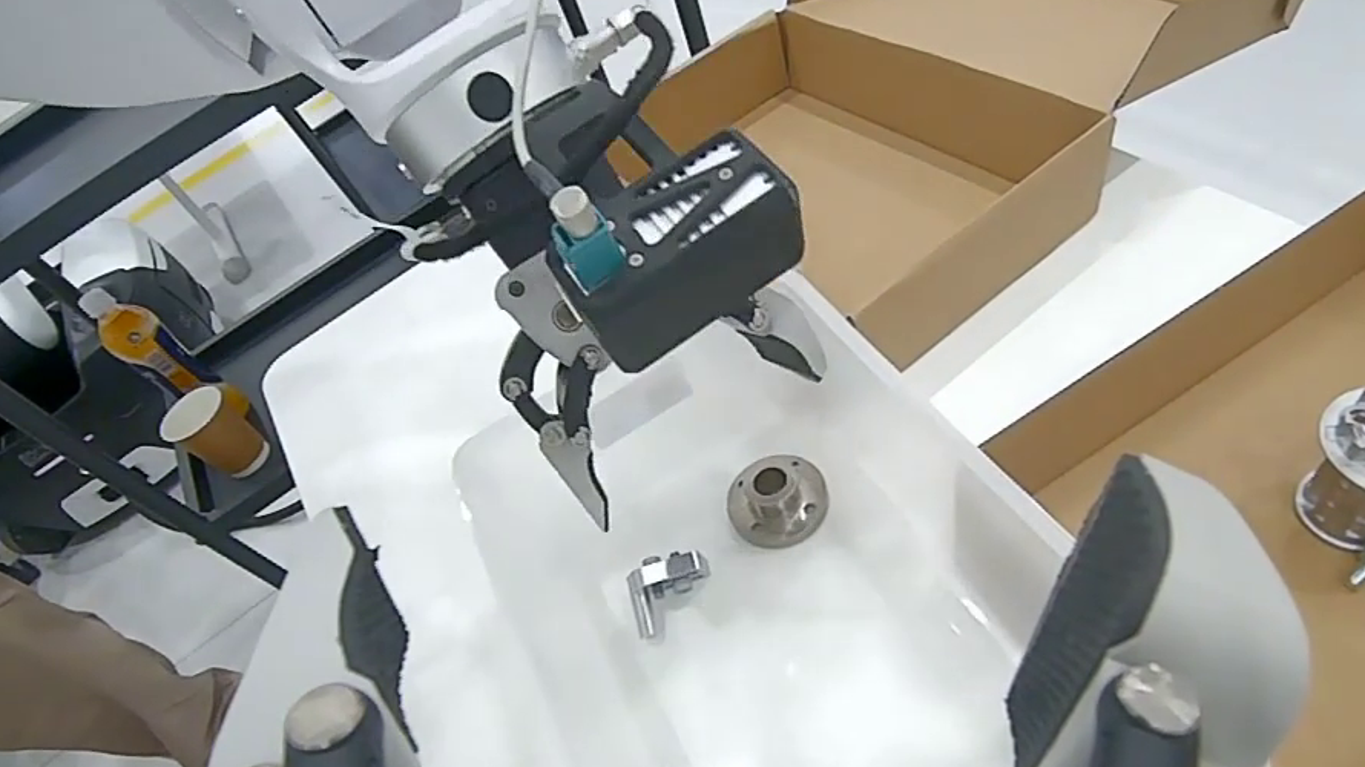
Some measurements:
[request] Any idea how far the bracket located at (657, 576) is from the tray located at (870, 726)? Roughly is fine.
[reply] Approximately 0.13 m
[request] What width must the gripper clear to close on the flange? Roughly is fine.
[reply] Approximately 0.05 m
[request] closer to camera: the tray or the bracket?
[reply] The tray
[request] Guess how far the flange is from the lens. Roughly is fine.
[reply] Approximately 0.38 m
